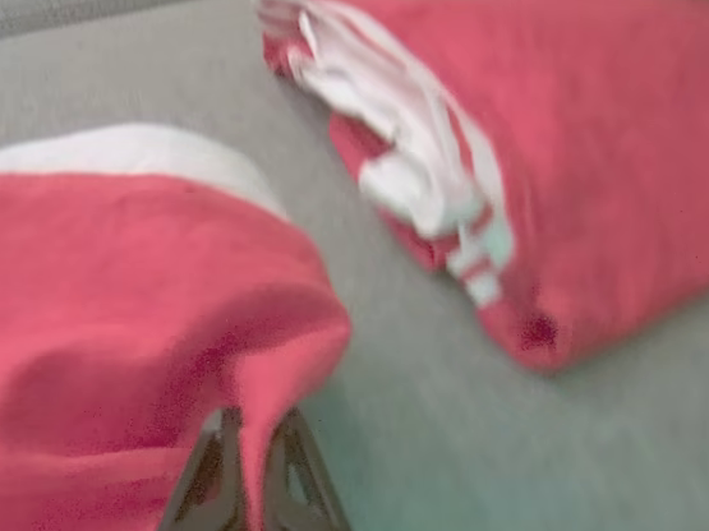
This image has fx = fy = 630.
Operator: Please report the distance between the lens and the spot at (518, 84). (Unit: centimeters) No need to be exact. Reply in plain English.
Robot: The distance from the camera to the spot at (518, 84) is 20cm.
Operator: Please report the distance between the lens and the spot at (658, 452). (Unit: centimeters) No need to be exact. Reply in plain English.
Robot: The distance from the camera to the spot at (658, 452) is 14cm.
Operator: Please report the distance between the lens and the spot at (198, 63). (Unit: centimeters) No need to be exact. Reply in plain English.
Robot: The distance from the camera to the spot at (198, 63) is 28cm.
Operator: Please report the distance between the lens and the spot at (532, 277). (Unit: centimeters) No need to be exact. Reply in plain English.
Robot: The distance from the camera to the spot at (532, 277) is 16cm.
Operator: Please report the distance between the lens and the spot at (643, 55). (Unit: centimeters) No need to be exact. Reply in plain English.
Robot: The distance from the camera to the spot at (643, 55) is 23cm.
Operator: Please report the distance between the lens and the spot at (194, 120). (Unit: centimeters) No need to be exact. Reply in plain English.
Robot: The distance from the camera to the spot at (194, 120) is 24cm.
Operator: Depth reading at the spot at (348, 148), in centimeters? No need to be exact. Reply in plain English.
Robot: Along the camera's viewing axis, the spot at (348, 148) is 22cm out.
